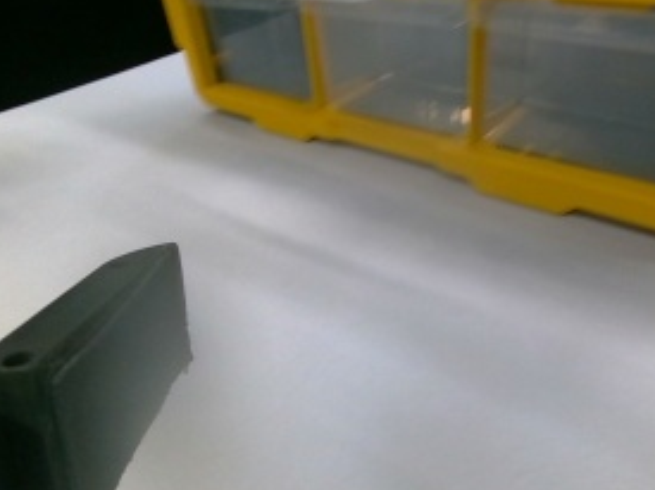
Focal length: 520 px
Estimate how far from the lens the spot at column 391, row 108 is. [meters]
0.324

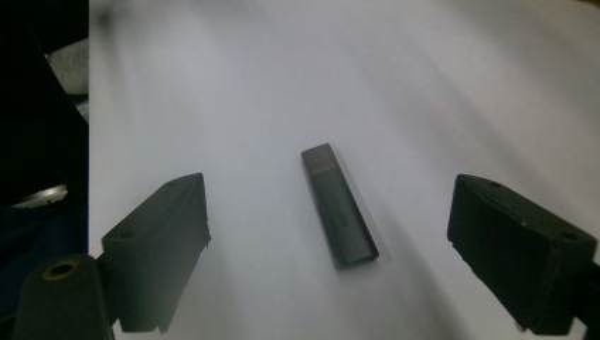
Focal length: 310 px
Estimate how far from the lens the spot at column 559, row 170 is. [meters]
0.139

